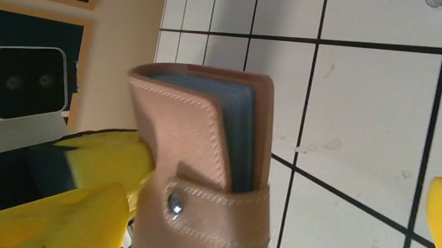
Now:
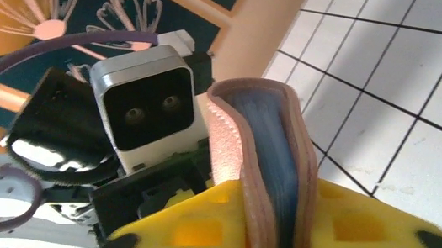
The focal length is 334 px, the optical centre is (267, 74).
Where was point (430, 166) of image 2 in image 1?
[351, 100]
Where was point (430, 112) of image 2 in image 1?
[330, 28]
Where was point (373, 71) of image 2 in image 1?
[255, 6]
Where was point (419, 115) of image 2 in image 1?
[319, 38]
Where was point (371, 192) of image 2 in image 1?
[293, 163]
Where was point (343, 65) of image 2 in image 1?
[223, 16]
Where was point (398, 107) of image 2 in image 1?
[293, 38]
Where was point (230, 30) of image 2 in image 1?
[96, 25]
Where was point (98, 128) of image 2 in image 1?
out of view
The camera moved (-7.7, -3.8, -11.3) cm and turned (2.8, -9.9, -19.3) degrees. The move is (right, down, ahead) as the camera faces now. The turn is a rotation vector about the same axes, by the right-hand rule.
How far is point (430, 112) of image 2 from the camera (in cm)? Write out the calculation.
In image 1: (330, 28)
Lens distortion: small
Without the rotation = (330, 28) rotated by (-2.8, 9.9, 19.3) degrees = (401, 77)
Parallax in y = 77 − 112 = -35 px
Pixels from centre = 77 − 74 = 3 px
Depth = (focal length × move down − pixels from centre × move ahead) ÷ parallax = (334 × (-3.8) − 3 × (-11.3)) ÷ (-35) = (-1269.2 − (-33.9)) ÷ (-35) = -1235.3 ÷ (-35) = 35.3 cm
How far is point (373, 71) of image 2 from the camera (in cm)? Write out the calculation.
In image 1: (255, 6)
Lens distortion: small
Without the rotation = (255, 6) rotated by (-2.8, 9.9, 19.3) degrees = (332, 31)
Parallax in x = 332 − 373 = -41 px
Pixels from centre = 332 − 267 = 65 px
Depth = (focal length × move right − pixels from centre × move ahead) ÷ parallax = (334 × (-7.7) − 65 × (-11.3)) ÷ (-41) = (-2571.8 − (-734.5)) ÷ (-41) = -1837.3 ÷ (-41) = 44.8 cm
